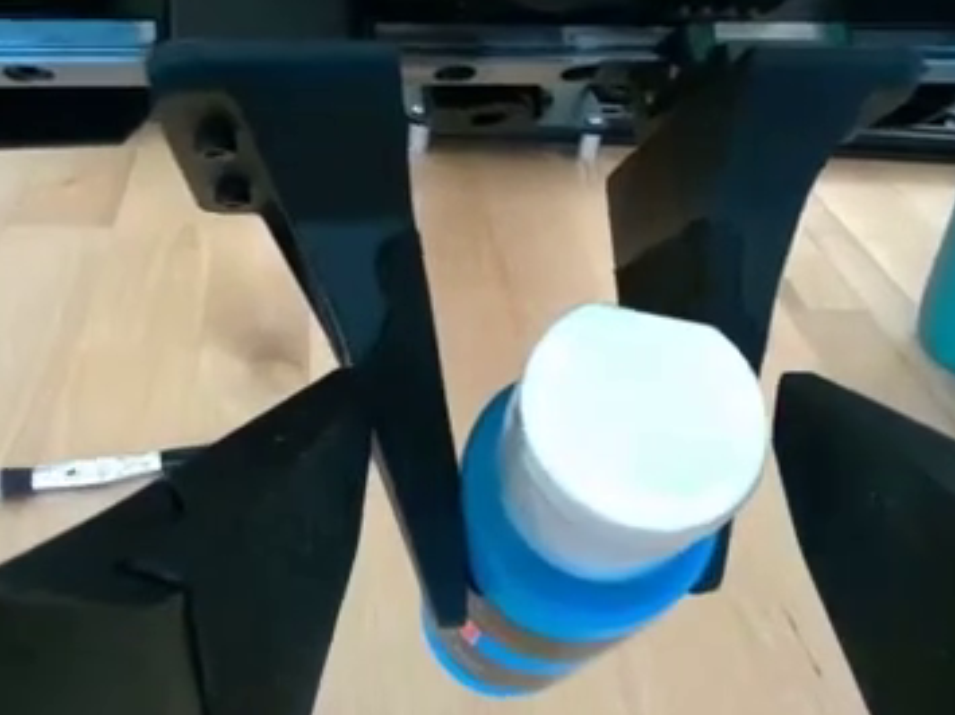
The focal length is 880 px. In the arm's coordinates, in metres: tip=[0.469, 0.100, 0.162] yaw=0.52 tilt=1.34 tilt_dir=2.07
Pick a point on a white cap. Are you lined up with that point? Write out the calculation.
White cap: pixel (633, 444)
Spot straight below the gripper: (586, 408)
Gap right in the image ≈ 0.002 m
Gap up in the image ≈ -0.016 m
Image right, in the arm's axes = (cos(yaw), sin(yaw)) = (cos(0.52), sin(0.52)) = (0.868, 0.497)
Image up, in the arm's axes = (-sin(yaw), cos(yaw)) = (-0.497, 0.868)
Move = gap right × image right + gap up × image up = 0.002 × (0.868, 0.497) + (-0.016) × (-0.497, 0.868) = (0.010, -0.013) m
Goal = tip + move = (0.469, 0.100) + (0.010, -0.013) = (0.479, 0.087) m
Distance to move = √(0.010² + (-0.013)²) = 0.016 m
Lined up (within 0.02 m)? 0.016 < 0.02, so yes
